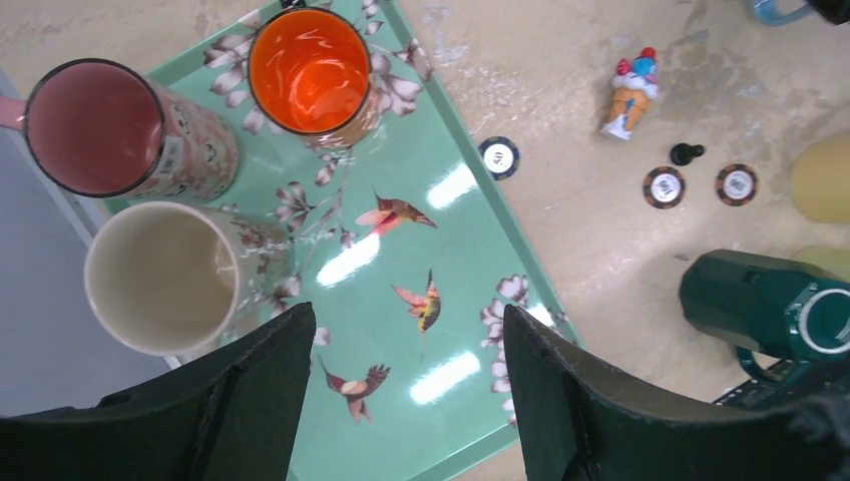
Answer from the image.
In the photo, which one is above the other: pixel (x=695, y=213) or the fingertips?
Pixel (x=695, y=213)
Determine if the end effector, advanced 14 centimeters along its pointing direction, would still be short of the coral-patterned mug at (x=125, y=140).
Yes
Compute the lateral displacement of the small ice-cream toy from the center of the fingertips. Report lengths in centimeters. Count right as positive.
17.9
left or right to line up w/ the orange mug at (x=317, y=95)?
left
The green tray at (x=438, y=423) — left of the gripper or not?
No
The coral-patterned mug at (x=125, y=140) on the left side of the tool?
Yes
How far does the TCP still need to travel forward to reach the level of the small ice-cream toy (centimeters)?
25.8
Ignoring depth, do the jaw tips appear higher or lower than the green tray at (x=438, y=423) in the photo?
Higher
